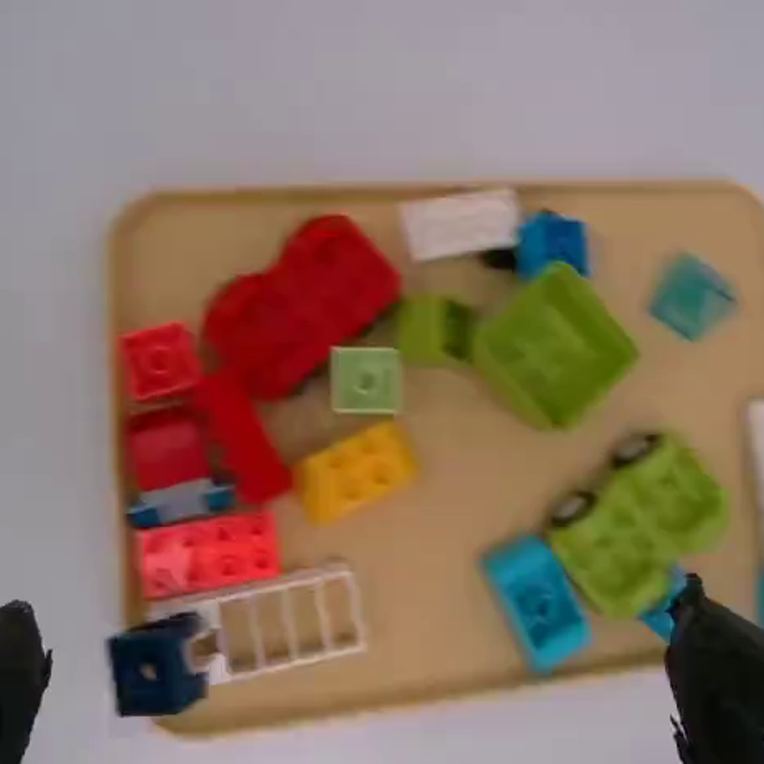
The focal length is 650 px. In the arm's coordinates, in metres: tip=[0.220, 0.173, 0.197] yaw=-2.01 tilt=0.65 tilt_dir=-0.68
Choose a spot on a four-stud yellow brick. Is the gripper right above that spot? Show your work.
Four-stud yellow brick: at (368, 465)
Where the gripper would land: (277, 550)
Offset right in the image: about 0.042 m
Offset up in the image: about 0.041 m
Image right, in the arm's axes = (cos(yaw), sin(yaw)) = (cos(-2.01), sin(-2.01)) = (-0.425, -0.905)
Image up, in the arm's axes = (-sin(yaw), cos(yaw)) = (0.905, -0.425)
Move = offset right * image right + offset up * image up = 0.042 * (-0.425, -0.905) + 0.041 * (0.905, -0.425) = (0.019, -0.055) m
Target = tip + move = (0.220, 0.173) + (0.019, -0.055) = (0.239, 0.118) m
Distance to move = sqrt(0.019^2 + (-0.055)^2) = 0.058 m
Lined up (within 0.02 m)? 0.058 >= 0.02, so no
